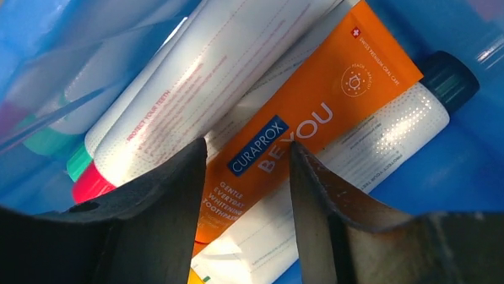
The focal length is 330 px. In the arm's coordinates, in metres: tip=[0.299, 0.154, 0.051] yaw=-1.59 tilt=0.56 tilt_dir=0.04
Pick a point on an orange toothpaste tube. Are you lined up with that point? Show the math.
Orange toothpaste tube: at (338, 94)
Where the gripper would land: (248, 143)
Gap right in the picture: about 0.040 m
Gap up in the picture: about 0.024 m
Picture right, in the arm's axes = (cos(yaw), sin(yaw)) = (cos(-1.59), sin(-1.59)) = (-0.019, -1.000)
Picture up, in the arm's axes = (-sin(yaw), cos(yaw)) = (1.000, -0.019)
Move = gap right * picture right + gap up * picture up = 0.040 * (-0.019, -1.000) + 0.024 * (1.000, -0.019) = (0.023, -0.040) m
Target = tip + move = (0.299, 0.154) + (0.023, -0.040) = (0.322, 0.114) m
Distance to move = sqrt(0.023^2 + (-0.040)^2) = 0.046 m
Lined up (within 0.02 m)? 0.046 >= 0.02, so no
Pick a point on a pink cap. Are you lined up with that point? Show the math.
Pink cap: at (93, 184)
Where the gripper would land: (248, 143)
Gap right in the picture: about -0.069 m
Gap up in the picture: about -0.015 m
Picture right, in the arm's axes = (cos(yaw), sin(yaw)) = (cos(-1.59), sin(-1.59)) = (-0.019, -1.000)
Picture up, in the arm's axes = (-sin(yaw), cos(yaw)) = (1.000, -0.019)
Move = gap right * picture right + gap up * picture up = -0.069 * (-0.019, -1.000) + (-0.015) * (1.000, -0.019) = (-0.014, 0.069) m
Target = tip + move = (0.299, 0.154) + (-0.014, 0.069) = (0.285, 0.223) m
Distance to move = sqrt((-0.014)^2 + 0.069^2) = 0.070 m
Lined up (within 0.02 m)? 0.070 >= 0.02, so no
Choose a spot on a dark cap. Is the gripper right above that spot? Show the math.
Dark cap: at (449, 80)
Where the gripper would land: (248, 143)
Gap right in the picture: about 0.088 m
Gap up in the picture: about 0.031 m
Picture right, in the arm's axes = (cos(yaw), sin(yaw)) = (cos(-1.59), sin(-1.59)) = (-0.019, -1.000)
Picture up, in the arm's axes = (-sin(yaw), cos(yaw)) = (1.000, -0.019)
Move = gap right * picture right + gap up * picture up = 0.088 * (-0.019, -1.000) + 0.031 * (1.000, -0.019) = (0.029, -0.089) m
Target = tip + move = (0.299, 0.154) + (0.029, -0.089) = (0.328, 0.065) m
Distance to move = sqrt(0.029^2 + (-0.089)^2) = 0.094 m
Lined up (within 0.02 m)? 0.094 >= 0.02, so no
